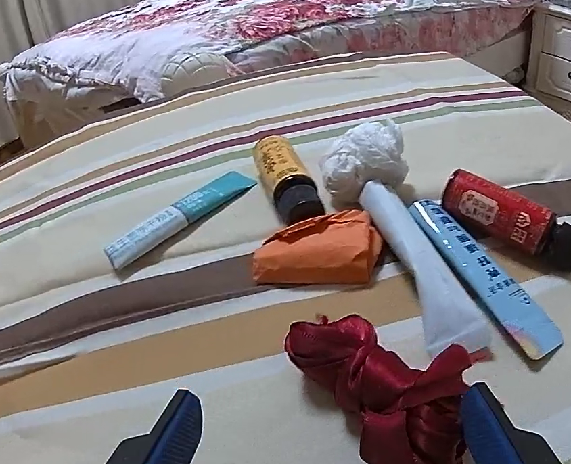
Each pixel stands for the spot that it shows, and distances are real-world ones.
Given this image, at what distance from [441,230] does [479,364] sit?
0.061 m

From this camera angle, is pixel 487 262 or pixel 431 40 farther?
pixel 431 40

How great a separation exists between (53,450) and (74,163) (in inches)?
10.06

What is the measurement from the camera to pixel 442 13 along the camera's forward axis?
2.979 feet

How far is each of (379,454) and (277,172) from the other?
143 mm

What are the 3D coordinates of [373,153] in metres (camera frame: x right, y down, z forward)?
(0.040, -0.037, 0.188)

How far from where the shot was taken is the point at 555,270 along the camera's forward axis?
158mm

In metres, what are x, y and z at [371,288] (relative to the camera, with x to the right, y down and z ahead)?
(0.035, 0.023, 0.168)

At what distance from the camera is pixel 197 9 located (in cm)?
89.6

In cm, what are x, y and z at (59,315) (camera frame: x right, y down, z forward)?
(-11.5, 3.8, 18.4)

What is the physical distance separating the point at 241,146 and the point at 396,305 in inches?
6.66

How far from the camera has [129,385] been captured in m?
0.149

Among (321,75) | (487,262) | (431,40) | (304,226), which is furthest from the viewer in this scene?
(431,40)

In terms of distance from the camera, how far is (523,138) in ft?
0.803

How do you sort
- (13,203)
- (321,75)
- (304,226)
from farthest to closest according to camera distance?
(321,75)
(13,203)
(304,226)

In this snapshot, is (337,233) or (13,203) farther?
(13,203)

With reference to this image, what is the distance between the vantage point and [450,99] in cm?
30.0

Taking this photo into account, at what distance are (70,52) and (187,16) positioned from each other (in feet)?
1.030

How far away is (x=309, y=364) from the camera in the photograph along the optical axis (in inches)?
4.80

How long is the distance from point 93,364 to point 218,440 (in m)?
0.070

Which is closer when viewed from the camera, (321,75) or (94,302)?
(94,302)

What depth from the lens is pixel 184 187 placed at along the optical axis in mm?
252

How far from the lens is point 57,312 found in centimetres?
18.7
